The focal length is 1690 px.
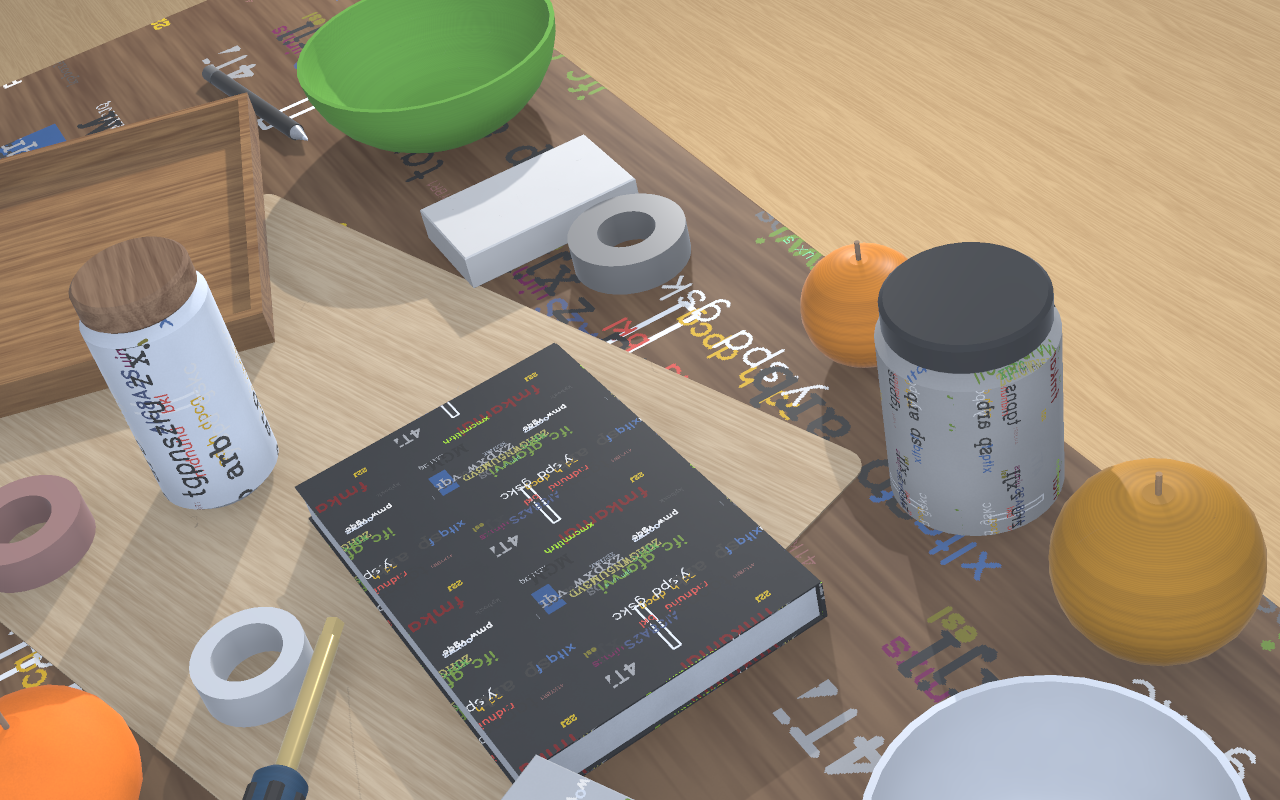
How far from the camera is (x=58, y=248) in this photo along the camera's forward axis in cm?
102.1

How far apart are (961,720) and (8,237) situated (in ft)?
2.270

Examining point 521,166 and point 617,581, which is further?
point 521,166

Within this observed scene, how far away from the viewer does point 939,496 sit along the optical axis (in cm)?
70.8

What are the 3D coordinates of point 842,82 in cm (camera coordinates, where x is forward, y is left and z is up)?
(238.6, -28.6, 44.9)

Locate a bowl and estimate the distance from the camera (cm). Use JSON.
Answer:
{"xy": [427, 69], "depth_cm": 109.2}

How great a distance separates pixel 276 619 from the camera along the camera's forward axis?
73.3cm

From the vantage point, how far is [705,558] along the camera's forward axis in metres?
0.711

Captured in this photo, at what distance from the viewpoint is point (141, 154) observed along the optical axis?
1087 mm

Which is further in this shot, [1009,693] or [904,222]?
[904,222]

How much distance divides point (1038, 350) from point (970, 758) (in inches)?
6.37

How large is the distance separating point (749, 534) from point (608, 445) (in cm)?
9.1

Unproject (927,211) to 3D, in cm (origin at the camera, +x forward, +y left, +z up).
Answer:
(212.8, -36.2, 23.7)

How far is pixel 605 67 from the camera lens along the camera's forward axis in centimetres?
253.4

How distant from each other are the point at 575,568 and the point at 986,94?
172.7 cm

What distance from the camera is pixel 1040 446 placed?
0.693m

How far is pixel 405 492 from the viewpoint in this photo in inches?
30.50

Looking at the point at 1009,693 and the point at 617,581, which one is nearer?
the point at 1009,693
